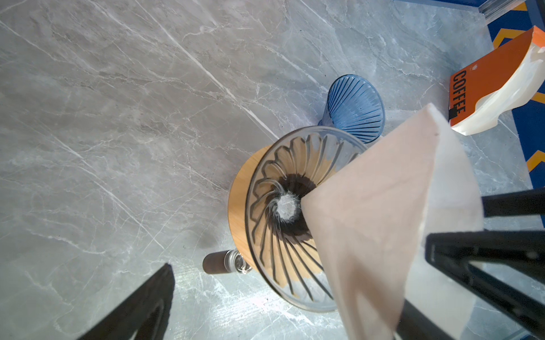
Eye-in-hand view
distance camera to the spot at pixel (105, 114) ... 256 millimetres
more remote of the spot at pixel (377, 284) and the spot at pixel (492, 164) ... The spot at pixel (492, 164)
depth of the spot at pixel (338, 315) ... 301 millimetres
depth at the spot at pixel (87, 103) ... 252 millimetres
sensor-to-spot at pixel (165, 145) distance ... 270 millimetres
